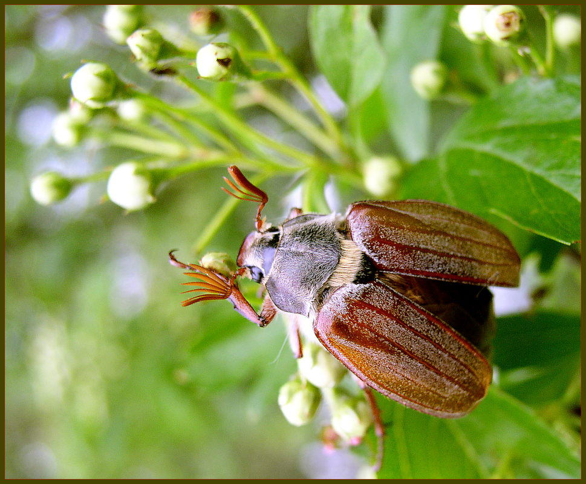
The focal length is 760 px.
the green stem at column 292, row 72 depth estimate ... 8.3 centimeters
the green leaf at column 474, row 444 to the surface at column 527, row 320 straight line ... 1.6 centimeters
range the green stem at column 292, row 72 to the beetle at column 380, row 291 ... 2.7 centimeters
